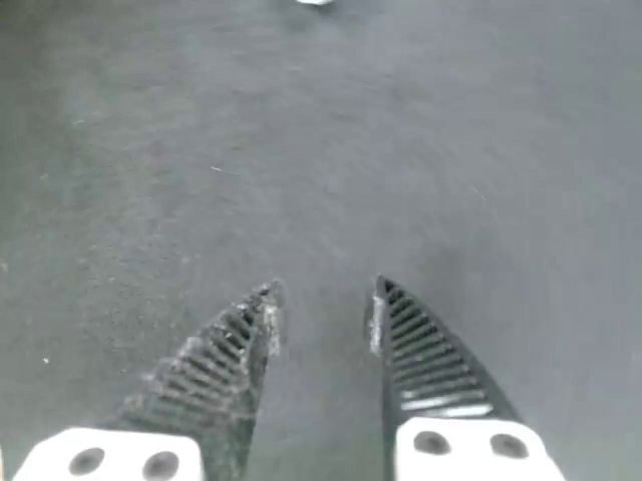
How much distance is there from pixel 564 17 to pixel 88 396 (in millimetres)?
301

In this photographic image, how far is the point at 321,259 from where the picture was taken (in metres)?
0.233

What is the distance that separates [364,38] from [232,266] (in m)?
0.123

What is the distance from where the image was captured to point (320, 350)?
249 millimetres

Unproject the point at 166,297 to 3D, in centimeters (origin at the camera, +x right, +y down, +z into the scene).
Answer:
(-7.3, 3.1, 22.4)

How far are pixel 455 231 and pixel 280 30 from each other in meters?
0.133

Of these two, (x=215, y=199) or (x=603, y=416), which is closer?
(x=215, y=199)

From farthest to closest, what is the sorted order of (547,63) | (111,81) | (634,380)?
(634,380)
(547,63)
(111,81)

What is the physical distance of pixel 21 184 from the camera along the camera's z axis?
0.645 feet

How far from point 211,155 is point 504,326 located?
19.1 cm

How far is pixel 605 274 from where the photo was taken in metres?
0.269

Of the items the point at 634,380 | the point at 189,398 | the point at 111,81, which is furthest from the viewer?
the point at 634,380

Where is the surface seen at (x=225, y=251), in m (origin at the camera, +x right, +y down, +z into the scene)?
(-0.044, 0.009, 0.222)

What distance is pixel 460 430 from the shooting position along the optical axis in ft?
0.259

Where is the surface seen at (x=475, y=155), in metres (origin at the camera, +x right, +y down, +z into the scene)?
(0.081, -0.039, 0.231)

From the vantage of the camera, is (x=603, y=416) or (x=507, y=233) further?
(x=603, y=416)

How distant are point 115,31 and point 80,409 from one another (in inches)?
7.23

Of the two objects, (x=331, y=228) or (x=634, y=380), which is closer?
(x=331, y=228)

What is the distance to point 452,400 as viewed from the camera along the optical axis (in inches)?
3.58

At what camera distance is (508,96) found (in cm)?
22.5

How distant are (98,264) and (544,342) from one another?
0.829 ft

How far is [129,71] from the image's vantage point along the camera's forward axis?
0.191m

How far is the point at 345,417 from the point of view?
0.266 m
